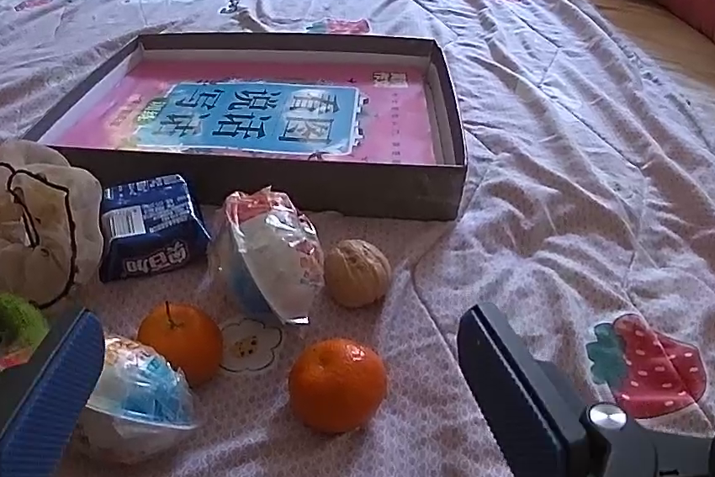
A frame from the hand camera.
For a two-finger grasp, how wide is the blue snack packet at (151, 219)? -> 5.3 centimetres
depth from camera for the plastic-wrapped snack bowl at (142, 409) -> 16.6 centimetres
